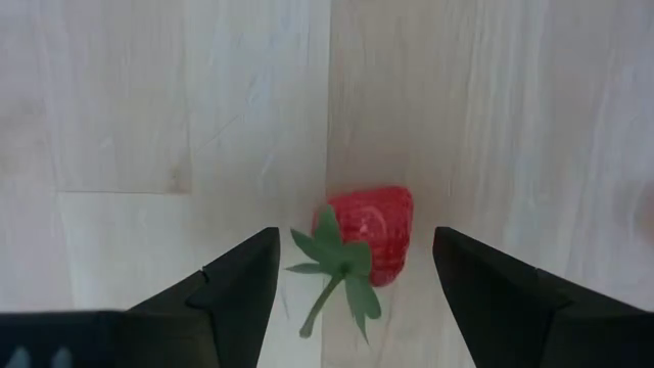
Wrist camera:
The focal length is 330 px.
Which is nearer in depth, the small red strawberry near (372, 230) or the spot at (69, 307)? I'd say the small red strawberry near (372, 230).
How far does the spot at (89, 212) lie from the point of view of this shot? Depth: 4.6 inches.
what depth is the spot at (286, 109) at I'd say 4.4 inches.
Is the spot at (213, 291) nearer to the point the photo was taken from than the spot at (39, 91)? yes
The spot at (246, 172) is less than 8 inches from camera, true? yes
Give the 3D distance separating the small red strawberry near (372, 230) and the spot at (81, 125). Roughly 4.1 inches.
Work out how far the spot at (81, 125) is from the camera's viewpoint. The camera is 4.4 inches from the spot at (81, 125).
